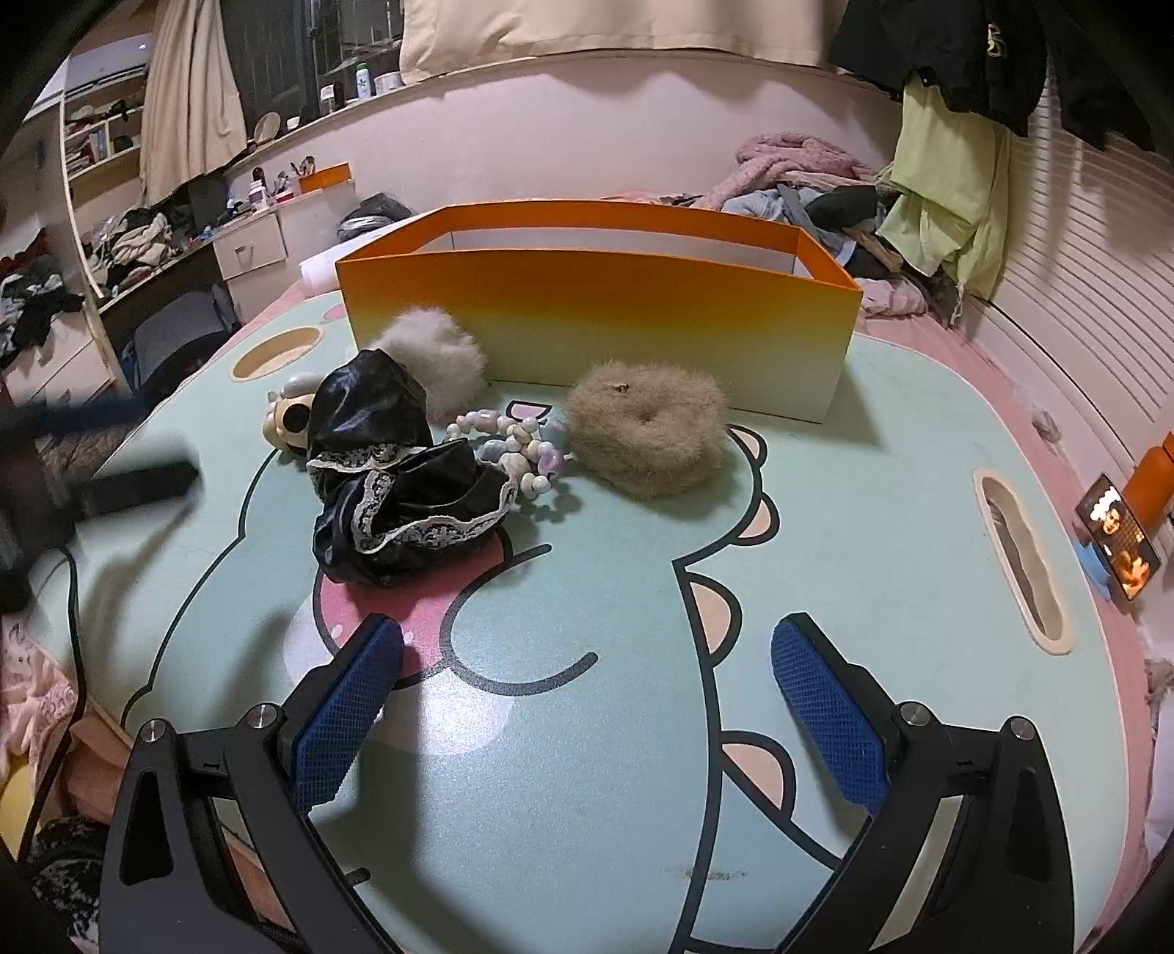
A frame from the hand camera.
Give me the width of the tan scrunchie at pixel [646, 434], please. I need it in cm. Round it. Don't use digits. Six centimetres
What is the distance between the camera and the white fluffy scrunchie at pixel [441, 353]? I need it in cm. Round it. Don't use digits. Nineteen centimetres
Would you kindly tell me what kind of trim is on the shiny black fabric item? It has a pale lace trim along its edges.
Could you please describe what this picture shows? A gripper with blue pads reaches over a mint-coloured cartoon table holding several hair scrunchies, a beaded band and an open orange and yellow box, in a cluttered room.
